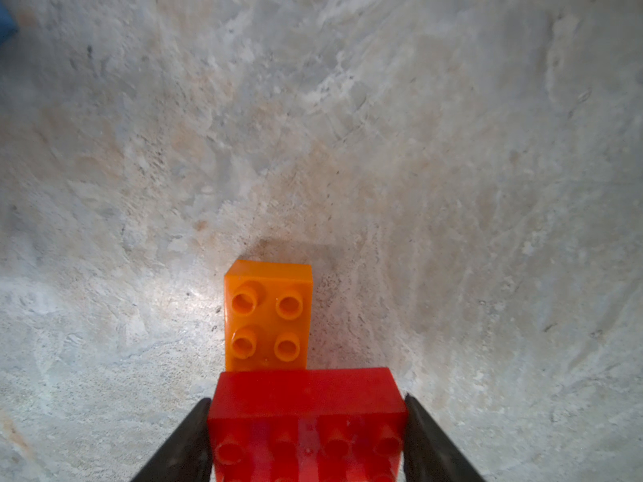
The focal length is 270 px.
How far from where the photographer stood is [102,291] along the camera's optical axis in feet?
0.364

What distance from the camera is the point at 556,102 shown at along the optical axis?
10.9cm

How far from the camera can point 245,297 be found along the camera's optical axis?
8.8 cm

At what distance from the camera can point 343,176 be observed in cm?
10.8

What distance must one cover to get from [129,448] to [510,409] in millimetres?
197

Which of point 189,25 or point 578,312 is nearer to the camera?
point 189,25

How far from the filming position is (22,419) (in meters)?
0.123

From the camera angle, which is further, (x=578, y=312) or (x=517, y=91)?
(x=578, y=312)

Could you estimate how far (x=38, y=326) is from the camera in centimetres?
11.3

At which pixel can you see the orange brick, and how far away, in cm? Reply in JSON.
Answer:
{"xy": [269, 317], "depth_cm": 8.8}

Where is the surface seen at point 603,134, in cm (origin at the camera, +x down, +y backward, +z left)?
(-3.8, -11.3, -10.7)

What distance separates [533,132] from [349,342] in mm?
107

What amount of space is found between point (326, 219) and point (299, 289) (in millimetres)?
33

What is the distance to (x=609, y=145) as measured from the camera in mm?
114

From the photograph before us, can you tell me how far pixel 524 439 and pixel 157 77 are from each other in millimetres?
228

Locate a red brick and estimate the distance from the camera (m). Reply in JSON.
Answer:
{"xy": [303, 421], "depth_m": 0.073}

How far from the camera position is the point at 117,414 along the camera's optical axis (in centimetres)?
12.5

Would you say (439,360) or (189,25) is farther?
(439,360)

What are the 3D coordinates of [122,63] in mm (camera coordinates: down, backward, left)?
(-59, -94, 71)
